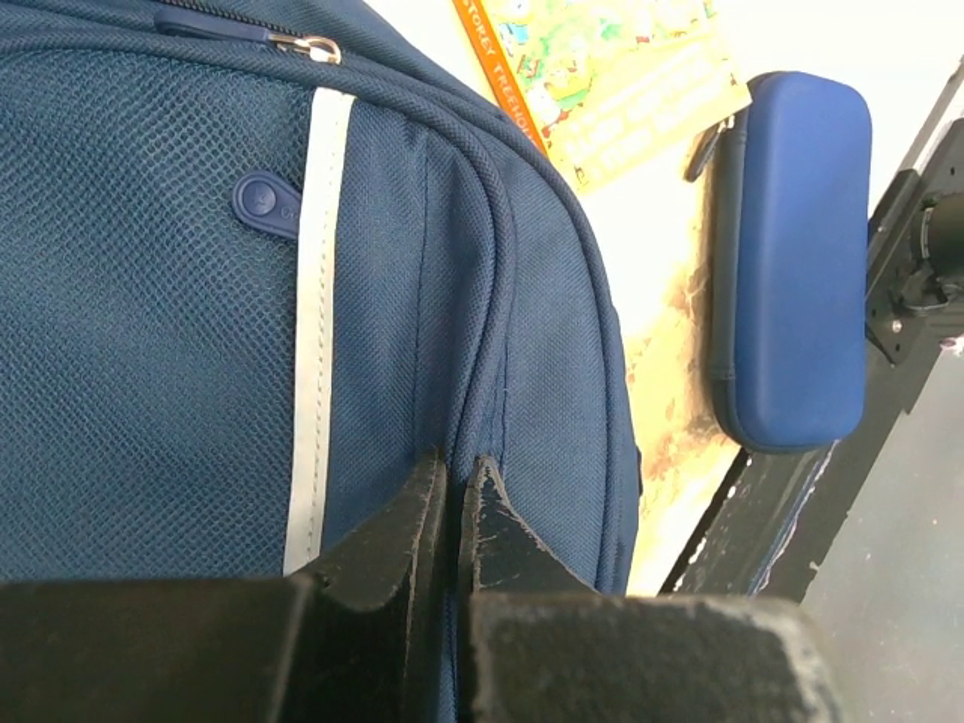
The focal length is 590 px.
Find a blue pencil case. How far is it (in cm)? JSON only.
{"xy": [791, 166], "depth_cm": 32.9}
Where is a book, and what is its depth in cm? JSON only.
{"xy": [607, 82], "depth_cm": 28.9}
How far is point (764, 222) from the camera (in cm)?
32.6
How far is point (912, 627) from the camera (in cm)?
48.0
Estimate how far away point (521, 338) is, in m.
0.15
